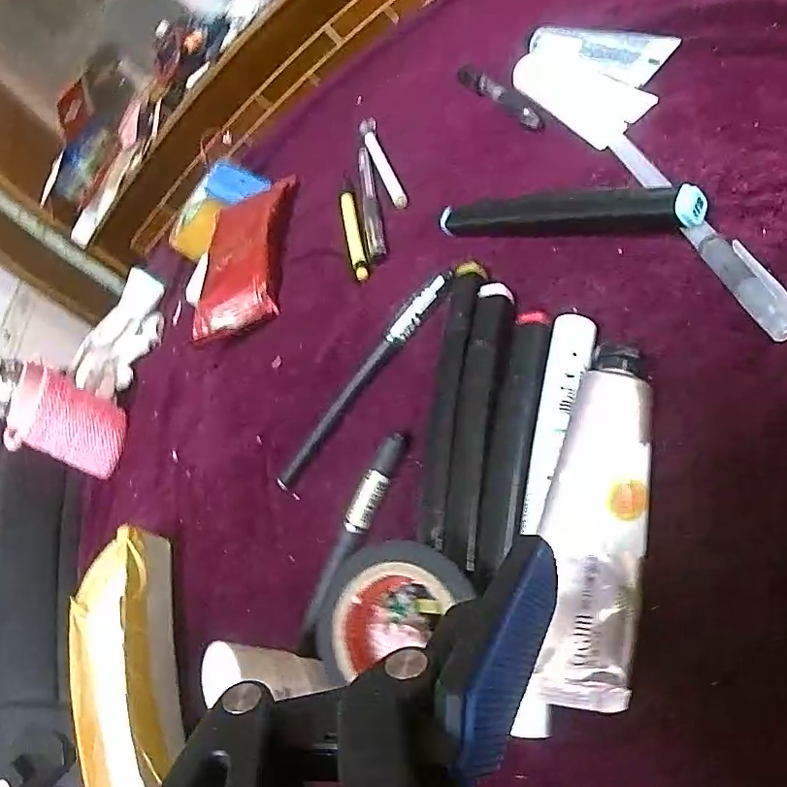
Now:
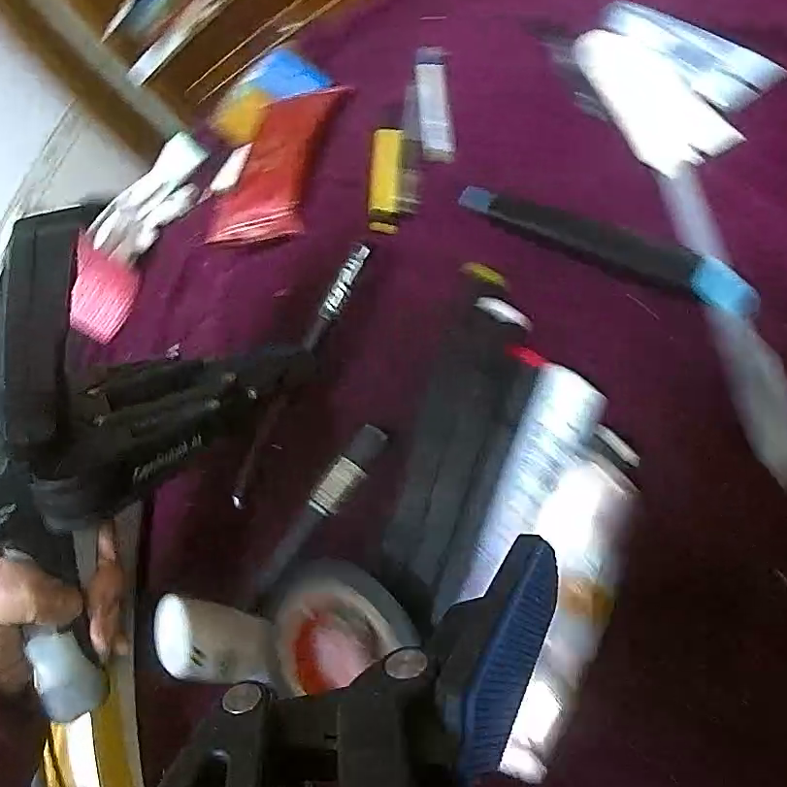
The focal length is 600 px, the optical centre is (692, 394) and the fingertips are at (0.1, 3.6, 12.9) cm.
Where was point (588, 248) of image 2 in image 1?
[556, 217]
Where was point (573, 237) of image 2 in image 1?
[540, 214]
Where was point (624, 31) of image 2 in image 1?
[546, 50]
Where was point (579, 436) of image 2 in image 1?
[588, 361]
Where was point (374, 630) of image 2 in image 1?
[425, 589]
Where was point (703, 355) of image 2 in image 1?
[683, 269]
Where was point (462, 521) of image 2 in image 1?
[489, 474]
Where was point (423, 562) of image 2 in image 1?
[463, 524]
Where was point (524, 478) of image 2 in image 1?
[542, 415]
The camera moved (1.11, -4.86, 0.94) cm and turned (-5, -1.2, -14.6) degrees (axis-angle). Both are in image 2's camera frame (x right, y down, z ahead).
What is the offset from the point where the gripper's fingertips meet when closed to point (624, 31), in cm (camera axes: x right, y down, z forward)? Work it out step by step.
Match in image 1: (546, 50)
Lens distortion: too large to triangulate
Depth by eye ≈ 26.8 cm
Right of the camera ≈ -3.5 cm
Down from the camera ≈ -18.7 cm
From the fingertips = (right, down, depth) - fingertips = (-3.5, -18.7, 26.8) - (0.1, 3.6, 12.9) = (-3.6, -22.3, 13.9) cm
Between the fingers? no
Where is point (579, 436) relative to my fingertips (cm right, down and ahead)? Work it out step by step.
Match in image 1: (588, 361)
Lens distortion: small
Without the rotation = (588, 361) rotated by (5, 1.2, 14.6) degrees = (618, 285)
Parallax in y = 285 - 436 = -151 px
Pixels from centre = 285 - 394 = -109 px
Depth = (focal length × move down - pixels from centre × move ahead) / parallax = (600 × (-4.86) - (-109) × 0.94) / (-151) = (-2916 - (-102.46)) / (-151) = -2813.54 / (-151) = 18.6 cm
Right of the camera = (x - centre x) × depth / focal length = (579 - 692) × 18.6 / 600 = -3.5 cm
Down from the camera = (y - centre y) × depth / focal length = (436 - 394) × 18.6 / 600 = 1.3 cm
From the fingertips = (right, down, depth) - fingertips = (-3.5, 1.3, 18.6) - (0.1, 3.6, 12.9) = (-3.6, -2.3, 5.7) cm
Between the fingers? no
